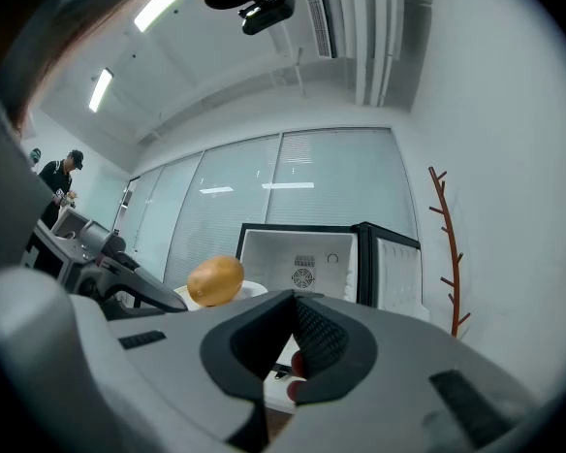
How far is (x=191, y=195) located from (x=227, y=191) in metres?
0.54

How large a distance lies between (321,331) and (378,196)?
1034mm

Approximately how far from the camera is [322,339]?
0.226 ft

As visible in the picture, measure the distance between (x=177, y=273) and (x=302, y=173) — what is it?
4.736ft

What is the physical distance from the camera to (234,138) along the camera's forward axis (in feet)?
5.00

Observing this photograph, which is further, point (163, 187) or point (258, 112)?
point (163, 187)

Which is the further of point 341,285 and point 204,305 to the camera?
point 341,285

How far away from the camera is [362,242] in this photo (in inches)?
13.63

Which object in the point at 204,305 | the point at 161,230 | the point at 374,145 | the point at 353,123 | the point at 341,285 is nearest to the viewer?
the point at 204,305

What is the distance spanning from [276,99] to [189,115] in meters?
1.98

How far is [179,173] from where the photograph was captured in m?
1.73

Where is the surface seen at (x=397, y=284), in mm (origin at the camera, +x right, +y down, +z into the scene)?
(350, 185, 359)

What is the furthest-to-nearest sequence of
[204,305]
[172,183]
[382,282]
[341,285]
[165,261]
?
[172,183], [165,261], [341,285], [382,282], [204,305]

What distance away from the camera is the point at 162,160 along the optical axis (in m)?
2.13

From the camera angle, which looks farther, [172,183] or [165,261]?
[172,183]

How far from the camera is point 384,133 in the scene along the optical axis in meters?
0.97

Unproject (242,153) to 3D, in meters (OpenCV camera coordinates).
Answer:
(-0.427, -0.752, 1.395)

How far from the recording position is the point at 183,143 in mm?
2008

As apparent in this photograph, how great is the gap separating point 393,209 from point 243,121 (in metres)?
1.93

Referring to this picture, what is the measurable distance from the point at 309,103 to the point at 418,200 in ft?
4.99

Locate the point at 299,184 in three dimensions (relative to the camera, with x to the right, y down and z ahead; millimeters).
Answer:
(127, -317, 1071)

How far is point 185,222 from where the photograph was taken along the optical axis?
1360 mm

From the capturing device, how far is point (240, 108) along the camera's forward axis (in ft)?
5.79
